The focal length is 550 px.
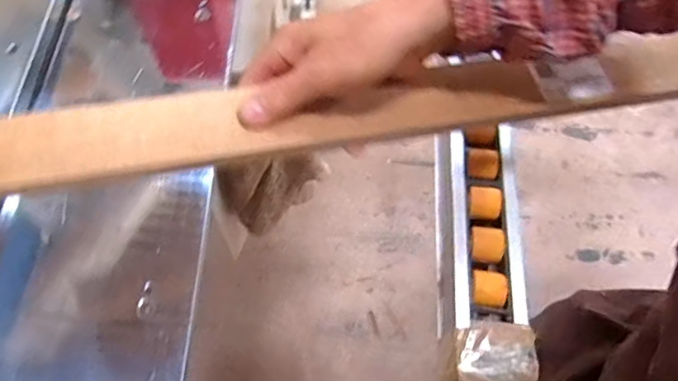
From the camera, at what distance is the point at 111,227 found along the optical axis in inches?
17.39

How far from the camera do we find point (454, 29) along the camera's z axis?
0.339 meters

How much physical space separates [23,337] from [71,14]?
0.324 m

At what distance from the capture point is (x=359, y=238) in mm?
1378

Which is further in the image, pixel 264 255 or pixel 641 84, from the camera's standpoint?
pixel 264 255

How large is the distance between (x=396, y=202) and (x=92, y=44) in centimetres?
85.8

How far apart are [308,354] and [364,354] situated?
130mm

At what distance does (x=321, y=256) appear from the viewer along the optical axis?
135.2 cm

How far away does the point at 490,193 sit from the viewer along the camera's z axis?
0.470 metres

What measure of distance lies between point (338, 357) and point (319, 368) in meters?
0.050

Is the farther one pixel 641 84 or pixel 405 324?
pixel 405 324

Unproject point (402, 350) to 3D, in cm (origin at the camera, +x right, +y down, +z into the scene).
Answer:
(14.7, 37.2, 128.1)

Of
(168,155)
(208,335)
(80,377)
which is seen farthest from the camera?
(208,335)

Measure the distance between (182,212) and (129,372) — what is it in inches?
5.16

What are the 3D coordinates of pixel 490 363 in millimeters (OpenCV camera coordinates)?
(112, 127, 409)

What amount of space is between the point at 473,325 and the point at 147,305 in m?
0.248

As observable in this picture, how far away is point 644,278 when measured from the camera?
4.354 ft

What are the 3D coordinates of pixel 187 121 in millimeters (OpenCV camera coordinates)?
(-98, -45, 353)

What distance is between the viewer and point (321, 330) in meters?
1.293

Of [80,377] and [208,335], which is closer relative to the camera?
[80,377]

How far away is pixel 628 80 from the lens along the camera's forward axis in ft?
1.403

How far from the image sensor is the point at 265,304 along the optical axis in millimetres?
1297

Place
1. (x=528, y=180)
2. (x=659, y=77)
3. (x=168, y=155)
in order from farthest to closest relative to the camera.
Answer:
(x=528, y=180) > (x=659, y=77) > (x=168, y=155)
